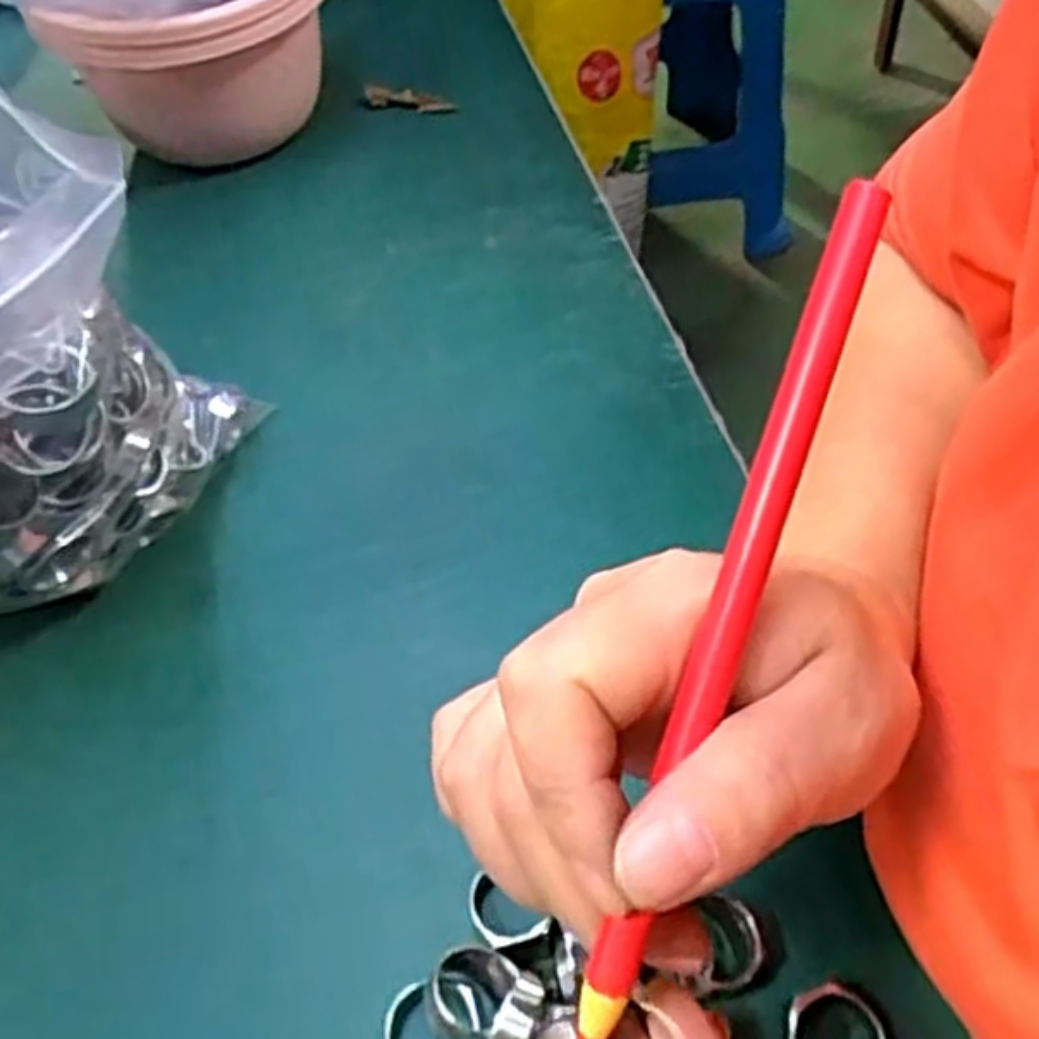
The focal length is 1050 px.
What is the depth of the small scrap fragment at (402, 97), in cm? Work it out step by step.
Edge pixels: (361, 98), (456, 106)
Actual span ≈ 5.1 cm
Span in pixels = sqrt((456 - 361)^2 + (106 - 98)^2) = 95 px
Depth = focal length * actual span / span in pixels = 1050 * 5.1 / 95 = 56.4 cm
